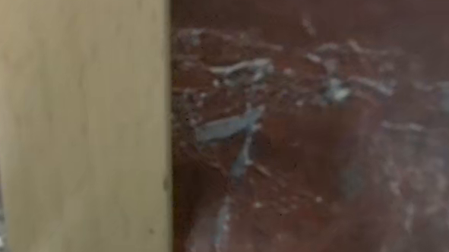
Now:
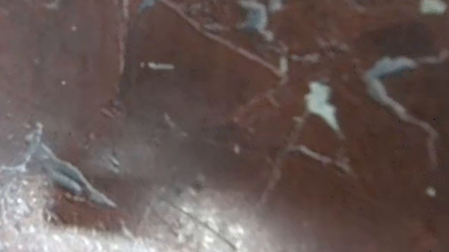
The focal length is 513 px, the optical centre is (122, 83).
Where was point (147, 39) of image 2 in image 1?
out of view
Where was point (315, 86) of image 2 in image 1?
out of view
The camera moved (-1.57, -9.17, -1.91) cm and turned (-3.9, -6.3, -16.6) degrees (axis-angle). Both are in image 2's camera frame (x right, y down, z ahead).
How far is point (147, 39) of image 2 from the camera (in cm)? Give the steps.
Same point in image 1: out of view, so can't triangulate
Estimated depth: about 9.7 cm
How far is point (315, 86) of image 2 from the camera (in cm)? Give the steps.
Same point in image 1: out of view, so can't triangulate
Estimated depth: about 8.8 cm
